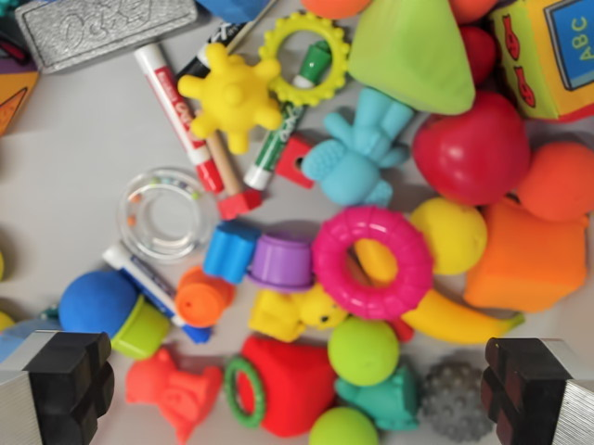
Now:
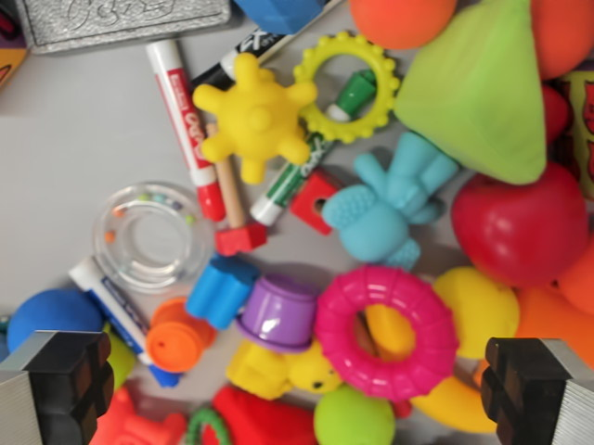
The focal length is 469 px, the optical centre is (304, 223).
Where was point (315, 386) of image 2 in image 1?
[322, 320]
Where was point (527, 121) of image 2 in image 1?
[451, 59]
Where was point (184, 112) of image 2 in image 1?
[174, 103]
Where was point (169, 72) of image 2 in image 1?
[156, 71]
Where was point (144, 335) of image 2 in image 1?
[173, 300]
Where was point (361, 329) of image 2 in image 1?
[355, 266]
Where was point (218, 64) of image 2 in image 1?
[195, 57]
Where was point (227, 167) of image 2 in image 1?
[218, 144]
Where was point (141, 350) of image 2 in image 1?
[173, 314]
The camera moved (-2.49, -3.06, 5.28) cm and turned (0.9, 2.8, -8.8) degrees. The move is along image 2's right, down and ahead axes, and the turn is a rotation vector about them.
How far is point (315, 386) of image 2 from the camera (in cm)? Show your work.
Same point in image 1: (322, 320)
Lens distortion: small
Without the rotation = (322, 320) rotated by (-0.9, -2.8, 8.8) degrees = (284, 328)
Shift in y = 328 − 386 = -58 px
Pixels from centre = 328 − 223 = 105 px
Depth = (focal length × move down − pixels from centre × move ahead) / shift = (469 × (-3.06) − 105 × 5.28) / (-58) = (-1435.14 − 554.4) / (-58) = -1989.54 / (-58) = 34.3 cm
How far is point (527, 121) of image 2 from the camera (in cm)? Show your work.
Same point in image 1: (451, 59)
Lens distortion: small
Without the rotation = (451, 59) rotated by (-0.9, -2.8, 8.8) degrees = (448, 92)
Shift in x = 448 − 527 = -79 px
Pixels from centre = 448 − 304 = 144 px
Depth = (focal length × move right − pixels from centre × move ahead) / shift = (469 × (-2.49) − 144 × 5.28) / (-79) = (-1167.81 − 760.32) / (-79) = -1928.13 / (-79) = 24.4 cm
